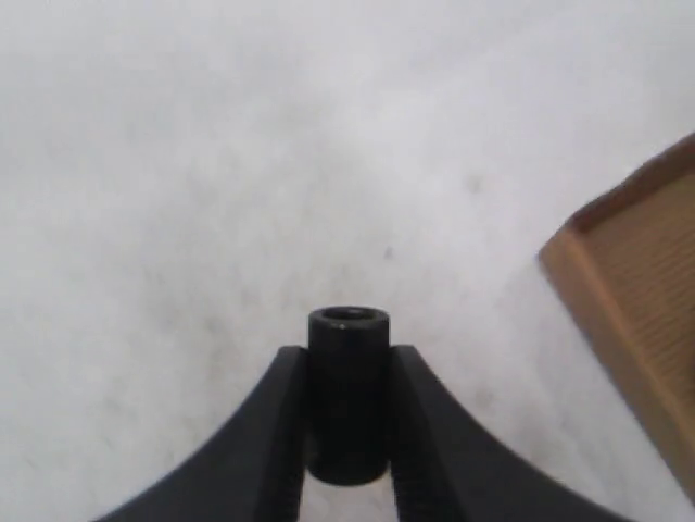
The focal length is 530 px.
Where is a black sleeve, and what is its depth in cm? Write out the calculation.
Location: (348, 404)
Edge pixels: (348, 307), (348, 485)
Apparent span = 485 − 307 = 178 px
True span ≈ 3.6 cm
Depth = focal length × true span / apparent span = 530 × 3.6 / 178 = 10.7 cm
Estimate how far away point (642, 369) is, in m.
0.218
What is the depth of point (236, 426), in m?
0.083
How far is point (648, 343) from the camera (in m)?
0.255
